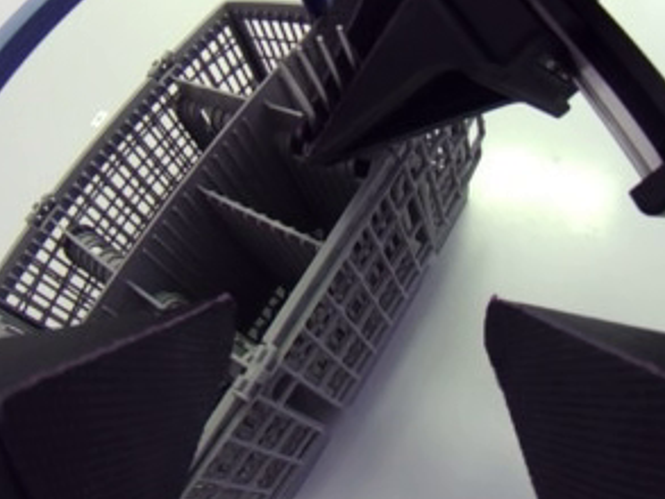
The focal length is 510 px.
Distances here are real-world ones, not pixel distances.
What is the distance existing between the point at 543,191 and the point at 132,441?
0.277 meters

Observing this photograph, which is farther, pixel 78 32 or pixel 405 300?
pixel 78 32

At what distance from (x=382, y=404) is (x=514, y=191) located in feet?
0.480

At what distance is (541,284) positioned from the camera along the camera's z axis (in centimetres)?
26.4

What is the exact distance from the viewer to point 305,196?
10.60 inches

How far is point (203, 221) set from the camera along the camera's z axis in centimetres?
21.8

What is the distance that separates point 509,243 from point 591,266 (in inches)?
1.93

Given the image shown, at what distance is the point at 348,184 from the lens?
0.782 ft

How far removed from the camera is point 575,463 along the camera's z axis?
65mm

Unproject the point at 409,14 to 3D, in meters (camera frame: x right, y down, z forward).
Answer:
(0.019, -0.057, 0.114)

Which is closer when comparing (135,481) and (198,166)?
(135,481)

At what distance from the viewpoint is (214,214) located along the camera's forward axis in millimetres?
221

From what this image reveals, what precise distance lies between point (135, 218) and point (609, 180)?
28.0cm

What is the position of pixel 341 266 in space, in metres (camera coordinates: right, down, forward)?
(0.003, 0.006, 0.179)

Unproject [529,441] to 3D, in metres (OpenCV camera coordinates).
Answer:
(0.034, 0.035, 0.083)

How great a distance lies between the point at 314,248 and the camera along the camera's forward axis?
19.1cm

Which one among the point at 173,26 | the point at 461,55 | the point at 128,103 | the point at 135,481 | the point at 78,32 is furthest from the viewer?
the point at 78,32

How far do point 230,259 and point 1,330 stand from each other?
116 mm

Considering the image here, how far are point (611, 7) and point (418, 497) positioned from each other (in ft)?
1.258

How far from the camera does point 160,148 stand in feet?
0.889

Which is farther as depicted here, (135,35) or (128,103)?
(135,35)

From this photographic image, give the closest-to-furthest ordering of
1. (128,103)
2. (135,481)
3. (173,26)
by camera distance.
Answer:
1. (135,481)
2. (128,103)
3. (173,26)

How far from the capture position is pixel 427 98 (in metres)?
0.141
